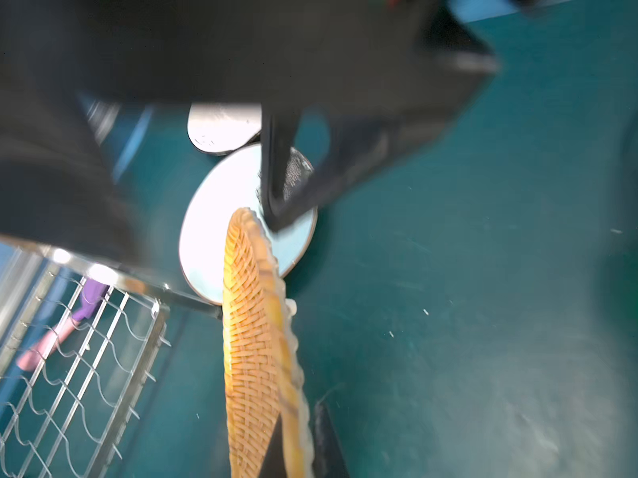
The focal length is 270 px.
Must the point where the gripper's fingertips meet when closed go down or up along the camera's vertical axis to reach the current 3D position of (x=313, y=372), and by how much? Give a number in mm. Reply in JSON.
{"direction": "down", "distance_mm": 57}

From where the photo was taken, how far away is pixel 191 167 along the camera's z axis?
0.424 m

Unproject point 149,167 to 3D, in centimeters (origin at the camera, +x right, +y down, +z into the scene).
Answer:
(-30.7, -11.7, 46.9)

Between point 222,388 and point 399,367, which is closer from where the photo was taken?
point 399,367

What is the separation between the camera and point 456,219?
0.250m

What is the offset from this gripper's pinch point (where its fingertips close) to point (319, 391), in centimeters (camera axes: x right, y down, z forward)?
(0.8, 6.9, 14.1)

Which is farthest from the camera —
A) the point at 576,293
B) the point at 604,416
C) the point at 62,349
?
the point at 62,349

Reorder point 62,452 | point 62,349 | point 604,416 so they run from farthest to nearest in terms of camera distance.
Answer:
1. point 62,349
2. point 62,452
3. point 604,416

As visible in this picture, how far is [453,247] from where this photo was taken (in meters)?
0.241

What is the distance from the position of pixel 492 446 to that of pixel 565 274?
0.414ft

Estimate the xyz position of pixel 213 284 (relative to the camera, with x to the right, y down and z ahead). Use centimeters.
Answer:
(-12.3, 5.0, 29.6)

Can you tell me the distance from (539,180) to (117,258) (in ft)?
0.965

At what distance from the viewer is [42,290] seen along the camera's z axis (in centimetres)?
39.1

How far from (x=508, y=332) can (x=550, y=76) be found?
0.223m

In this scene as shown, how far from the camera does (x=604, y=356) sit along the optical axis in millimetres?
183

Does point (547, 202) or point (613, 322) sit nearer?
point (613, 322)

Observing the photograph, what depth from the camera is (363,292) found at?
0.824 ft

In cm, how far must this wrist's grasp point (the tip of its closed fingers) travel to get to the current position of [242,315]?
7.0

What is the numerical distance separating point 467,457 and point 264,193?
8.47 inches

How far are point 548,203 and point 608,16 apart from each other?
178 mm

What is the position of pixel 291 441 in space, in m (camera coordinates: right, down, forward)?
(-0.008, 0.052, 0.069)

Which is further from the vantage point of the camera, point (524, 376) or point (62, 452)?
point (62, 452)

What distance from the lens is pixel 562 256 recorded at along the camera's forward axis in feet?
0.698

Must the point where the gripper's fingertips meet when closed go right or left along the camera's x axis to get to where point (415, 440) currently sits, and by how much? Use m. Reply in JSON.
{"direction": "right", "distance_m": 0.080}

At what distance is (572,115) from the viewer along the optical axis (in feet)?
0.827

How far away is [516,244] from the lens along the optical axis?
226mm

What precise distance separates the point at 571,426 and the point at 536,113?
0.234 metres
